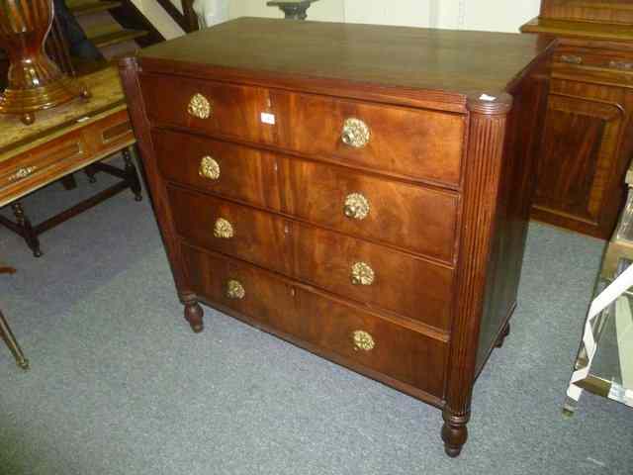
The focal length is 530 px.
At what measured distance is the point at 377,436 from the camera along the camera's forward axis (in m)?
1.86

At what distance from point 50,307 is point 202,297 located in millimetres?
890

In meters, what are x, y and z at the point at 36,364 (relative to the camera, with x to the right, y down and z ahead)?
(-1.21, 0.55, 2.27)

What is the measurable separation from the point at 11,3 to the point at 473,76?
5.70ft

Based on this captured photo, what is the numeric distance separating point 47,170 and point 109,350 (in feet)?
2.66

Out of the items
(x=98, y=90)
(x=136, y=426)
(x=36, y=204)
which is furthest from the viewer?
(x=36, y=204)

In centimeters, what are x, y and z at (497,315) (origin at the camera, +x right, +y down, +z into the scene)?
(63, 27, 182)

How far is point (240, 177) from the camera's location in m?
1.74

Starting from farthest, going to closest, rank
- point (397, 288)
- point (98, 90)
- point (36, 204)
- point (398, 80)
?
1. point (36, 204)
2. point (98, 90)
3. point (397, 288)
4. point (398, 80)

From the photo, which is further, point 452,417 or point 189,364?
point 189,364

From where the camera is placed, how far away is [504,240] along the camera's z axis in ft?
5.17

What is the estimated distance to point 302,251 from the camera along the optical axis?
5.75ft

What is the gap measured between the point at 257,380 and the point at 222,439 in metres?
0.29

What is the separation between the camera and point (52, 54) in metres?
3.11

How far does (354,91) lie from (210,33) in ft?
2.92

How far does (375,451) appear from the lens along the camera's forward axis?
1808 millimetres

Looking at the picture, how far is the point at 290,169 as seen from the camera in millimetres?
1593

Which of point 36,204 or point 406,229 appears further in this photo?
point 36,204

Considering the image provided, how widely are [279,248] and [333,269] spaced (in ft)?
0.73

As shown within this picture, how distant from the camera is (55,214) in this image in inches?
132

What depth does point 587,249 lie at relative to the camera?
2.66m

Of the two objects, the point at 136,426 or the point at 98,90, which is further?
the point at 98,90

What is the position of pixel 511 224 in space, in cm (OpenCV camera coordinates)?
(59, -4, 160)
